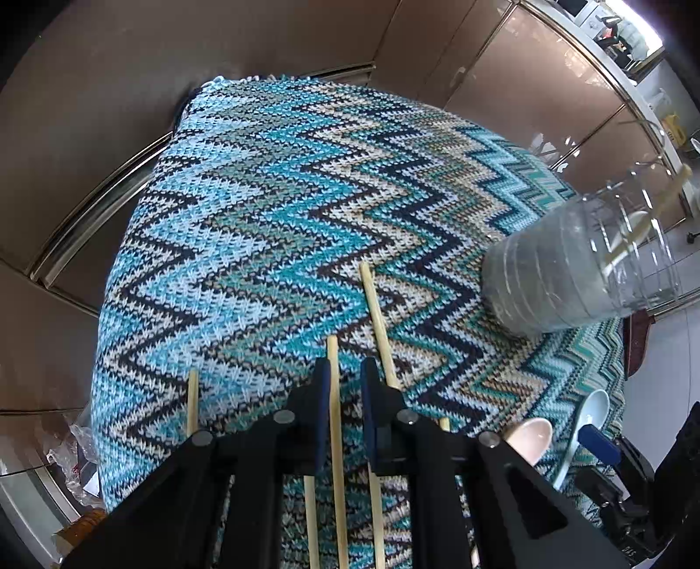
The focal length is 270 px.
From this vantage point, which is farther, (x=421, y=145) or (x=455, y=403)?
(x=421, y=145)

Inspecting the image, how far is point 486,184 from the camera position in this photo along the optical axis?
0.705ft

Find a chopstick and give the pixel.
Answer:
(334, 420)

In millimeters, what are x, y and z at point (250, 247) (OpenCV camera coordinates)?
(-55, -27, 145)

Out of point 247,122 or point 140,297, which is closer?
point 140,297

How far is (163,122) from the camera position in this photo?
0.17 m

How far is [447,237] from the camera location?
18.2cm

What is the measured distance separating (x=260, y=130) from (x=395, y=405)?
0.20 m

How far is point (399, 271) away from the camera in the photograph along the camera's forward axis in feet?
0.54

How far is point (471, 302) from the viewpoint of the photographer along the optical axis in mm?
171

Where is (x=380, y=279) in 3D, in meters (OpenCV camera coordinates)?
(0.020, -0.009, 0.159)

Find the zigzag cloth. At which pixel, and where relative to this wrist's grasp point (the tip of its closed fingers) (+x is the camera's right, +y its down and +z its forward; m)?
[262, 219], offset (-0.050, -0.080, 0.021)

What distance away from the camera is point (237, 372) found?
0.12m

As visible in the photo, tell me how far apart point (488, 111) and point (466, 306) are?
93.3cm

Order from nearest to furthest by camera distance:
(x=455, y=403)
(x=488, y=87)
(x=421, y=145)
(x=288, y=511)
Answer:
(x=288, y=511) → (x=455, y=403) → (x=421, y=145) → (x=488, y=87)

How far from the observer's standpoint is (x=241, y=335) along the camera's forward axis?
131 mm

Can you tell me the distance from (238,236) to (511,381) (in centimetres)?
20.9

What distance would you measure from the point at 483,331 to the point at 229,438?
0.16m

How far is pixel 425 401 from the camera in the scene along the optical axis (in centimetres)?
14.4
